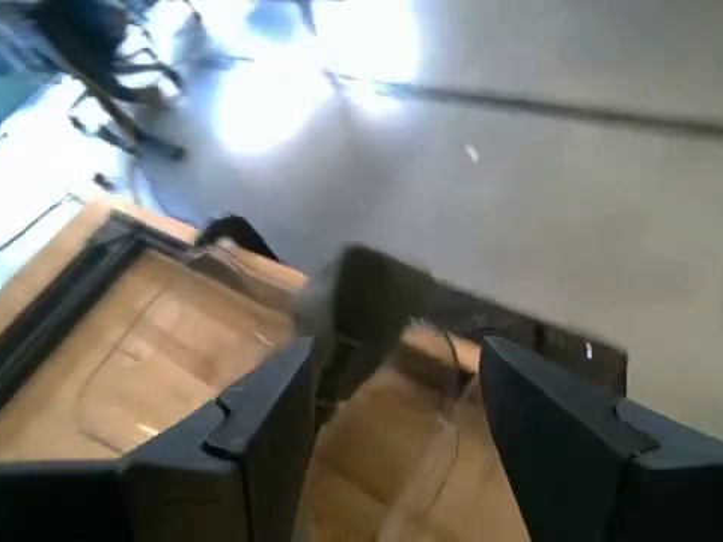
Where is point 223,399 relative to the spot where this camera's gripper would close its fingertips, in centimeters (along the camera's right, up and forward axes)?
(-3.1, 0.0, -3.6)

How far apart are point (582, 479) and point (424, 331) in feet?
1.113

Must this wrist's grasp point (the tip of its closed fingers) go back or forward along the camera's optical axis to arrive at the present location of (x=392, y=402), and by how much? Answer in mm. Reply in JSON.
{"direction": "forward", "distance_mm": 287}

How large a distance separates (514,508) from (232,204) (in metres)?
1.797

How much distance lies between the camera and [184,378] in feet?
1.564

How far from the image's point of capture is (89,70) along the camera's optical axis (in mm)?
2367

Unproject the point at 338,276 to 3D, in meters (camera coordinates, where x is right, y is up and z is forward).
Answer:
(-0.012, -0.003, 0.255)

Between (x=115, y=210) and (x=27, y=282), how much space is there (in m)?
0.145

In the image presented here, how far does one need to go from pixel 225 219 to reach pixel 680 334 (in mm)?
1130

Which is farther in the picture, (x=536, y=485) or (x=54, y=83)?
(x=54, y=83)

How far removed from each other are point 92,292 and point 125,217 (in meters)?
0.107

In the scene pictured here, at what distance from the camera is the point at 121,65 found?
2593 mm

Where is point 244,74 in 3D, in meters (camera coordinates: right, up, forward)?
(-0.625, 1.054, 2.604)

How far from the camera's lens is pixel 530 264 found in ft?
4.609

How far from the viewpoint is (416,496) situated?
35.0cm

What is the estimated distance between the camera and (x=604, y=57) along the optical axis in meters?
1.844

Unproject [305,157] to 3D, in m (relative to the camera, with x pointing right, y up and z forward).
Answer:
(-0.232, 0.468, 2.006)

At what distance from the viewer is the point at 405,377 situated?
40.5 centimetres

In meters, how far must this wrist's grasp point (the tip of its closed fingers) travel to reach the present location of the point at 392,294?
0.158

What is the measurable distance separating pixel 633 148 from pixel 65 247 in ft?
5.236

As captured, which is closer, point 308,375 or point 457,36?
point 308,375

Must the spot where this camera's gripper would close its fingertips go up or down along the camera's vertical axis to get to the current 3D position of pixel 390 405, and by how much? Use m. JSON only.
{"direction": "down", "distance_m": 0.090}

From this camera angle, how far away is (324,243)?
1685 mm

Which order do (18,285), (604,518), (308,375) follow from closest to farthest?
(604,518), (308,375), (18,285)

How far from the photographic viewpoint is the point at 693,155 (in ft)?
4.837

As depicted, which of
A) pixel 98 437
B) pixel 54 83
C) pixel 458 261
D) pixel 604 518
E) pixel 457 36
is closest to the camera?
pixel 604 518

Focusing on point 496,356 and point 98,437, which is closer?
point 496,356
